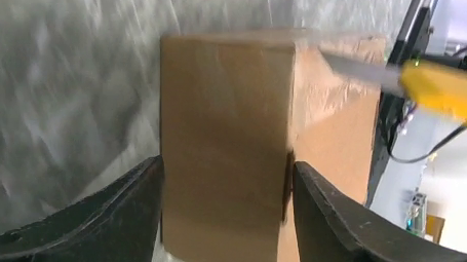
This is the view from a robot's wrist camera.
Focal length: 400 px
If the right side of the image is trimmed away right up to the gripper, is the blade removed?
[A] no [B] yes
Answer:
B
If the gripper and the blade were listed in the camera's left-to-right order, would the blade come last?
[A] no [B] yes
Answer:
B
